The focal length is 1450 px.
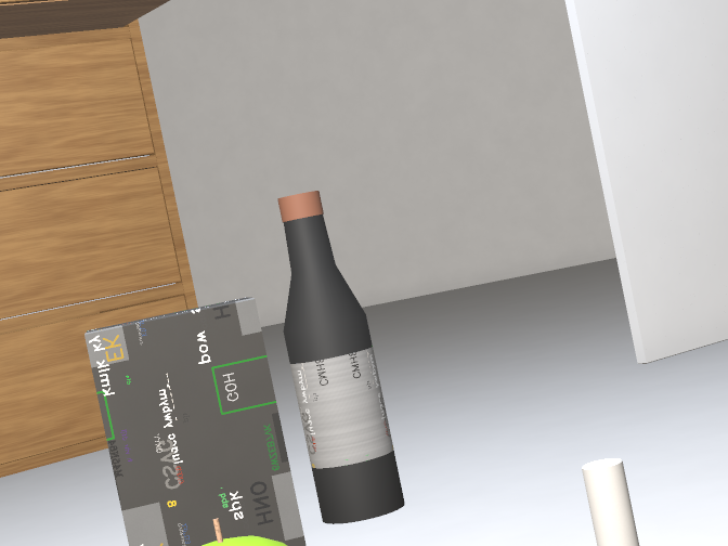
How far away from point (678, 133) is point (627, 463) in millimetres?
641

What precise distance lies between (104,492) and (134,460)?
26.38 inches

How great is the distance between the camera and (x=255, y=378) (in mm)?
773

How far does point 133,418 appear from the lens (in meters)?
0.763

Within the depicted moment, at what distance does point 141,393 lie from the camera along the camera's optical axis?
2.505 feet

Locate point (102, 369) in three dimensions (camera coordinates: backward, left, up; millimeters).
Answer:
(-760, 137, -51)

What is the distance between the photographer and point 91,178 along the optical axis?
1.800 meters

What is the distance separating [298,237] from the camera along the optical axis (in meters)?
1.015

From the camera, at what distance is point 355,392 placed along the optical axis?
1.004 meters

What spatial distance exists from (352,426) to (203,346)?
25.5 centimetres

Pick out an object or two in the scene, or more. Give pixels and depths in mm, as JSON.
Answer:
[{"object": "bottle", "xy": [335, 376], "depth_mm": 1001}]

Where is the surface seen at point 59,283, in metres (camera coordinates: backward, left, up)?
(-1.765, 0.370, -0.012)

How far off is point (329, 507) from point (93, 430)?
0.818 metres

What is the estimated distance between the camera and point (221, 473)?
2.526ft

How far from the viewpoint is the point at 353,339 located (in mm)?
1007

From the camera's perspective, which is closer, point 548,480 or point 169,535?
point 169,535

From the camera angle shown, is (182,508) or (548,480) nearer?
(182,508)

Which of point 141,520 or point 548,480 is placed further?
point 548,480
